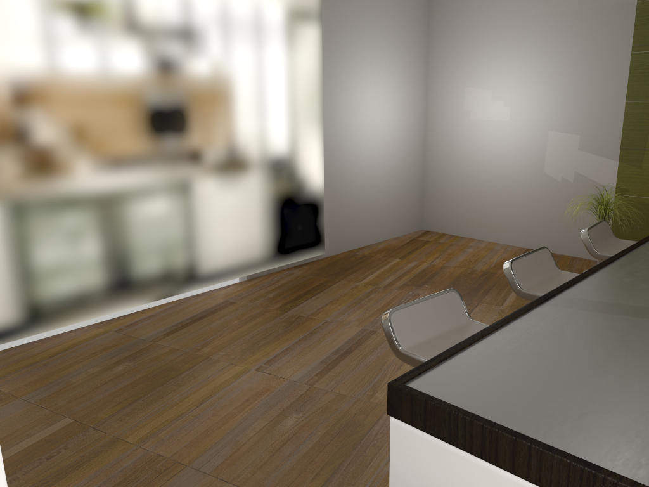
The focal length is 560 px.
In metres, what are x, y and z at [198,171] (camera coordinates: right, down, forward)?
(-1.00, -0.57, 4.46)

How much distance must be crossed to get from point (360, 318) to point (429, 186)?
9.90 ft

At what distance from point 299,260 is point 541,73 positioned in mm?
2993

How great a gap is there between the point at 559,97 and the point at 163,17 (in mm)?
3701

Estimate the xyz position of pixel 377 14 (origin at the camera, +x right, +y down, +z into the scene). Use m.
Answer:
(0.53, -2.31, 5.66)

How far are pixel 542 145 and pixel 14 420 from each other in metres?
5.04

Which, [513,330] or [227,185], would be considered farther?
[227,185]

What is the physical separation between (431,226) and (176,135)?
352cm

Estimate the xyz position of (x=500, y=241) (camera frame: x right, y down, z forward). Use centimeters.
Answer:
(192, -2, 615)

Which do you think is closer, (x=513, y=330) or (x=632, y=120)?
(x=513, y=330)

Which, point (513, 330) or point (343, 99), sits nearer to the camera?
point (513, 330)

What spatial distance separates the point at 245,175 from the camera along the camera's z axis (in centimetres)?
480

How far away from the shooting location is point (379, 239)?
6.29 metres

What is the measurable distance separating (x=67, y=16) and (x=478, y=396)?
3736mm

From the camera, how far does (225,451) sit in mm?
2567

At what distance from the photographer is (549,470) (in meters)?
0.68

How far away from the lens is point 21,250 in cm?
362

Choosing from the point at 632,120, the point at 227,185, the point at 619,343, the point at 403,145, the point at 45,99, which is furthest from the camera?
the point at 403,145

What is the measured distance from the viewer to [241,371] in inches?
131

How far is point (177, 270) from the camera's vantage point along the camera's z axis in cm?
447

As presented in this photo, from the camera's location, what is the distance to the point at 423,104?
254 inches

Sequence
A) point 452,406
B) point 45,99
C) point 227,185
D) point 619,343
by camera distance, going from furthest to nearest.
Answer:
1. point 227,185
2. point 45,99
3. point 619,343
4. point 452,406

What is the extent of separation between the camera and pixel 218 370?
3345mm
